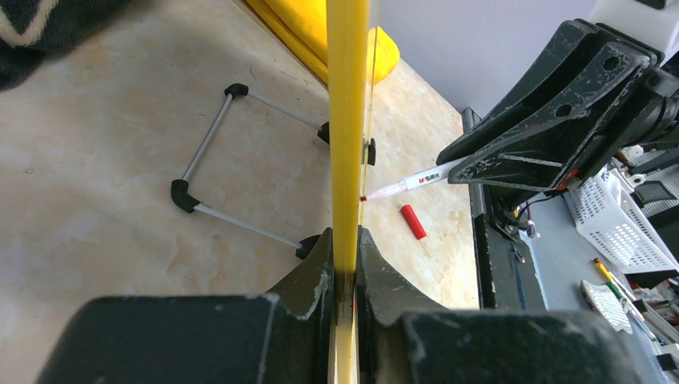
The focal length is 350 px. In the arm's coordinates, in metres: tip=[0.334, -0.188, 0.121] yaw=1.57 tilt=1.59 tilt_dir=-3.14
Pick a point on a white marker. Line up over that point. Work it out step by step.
White marker: pixel (432, 175)
Going straight down, the gripper lands at: (247, 321)
Error right in the image ≈ 0.077 m
Error up in the image ≈ 0.083 m
Image right, in the arm's axes = (cos(yaw), sin(yaw)) = (cos(1.57), sin(1.57)) = (0.001, 1.000)
Image up, in the arm's axes = (-sin(yaw), cos(yaw)) = (-1.000, 0.001)
Move = error right · image right + error up · image up = 0.077 · (0.001, 1.000) + 0.083 · (-1.000, 0.001) = (-0.083, 0.077) m
New position = tip + move = (0.334, -0.188) + (-0.083, 0.077) = (0.251, -0.111) m
Length of the move = √((-0.083)² + 0.077²) = 0.113 m
Lined up before moving (within 0.02 m)? 0.113 ≥ 0.02, so no
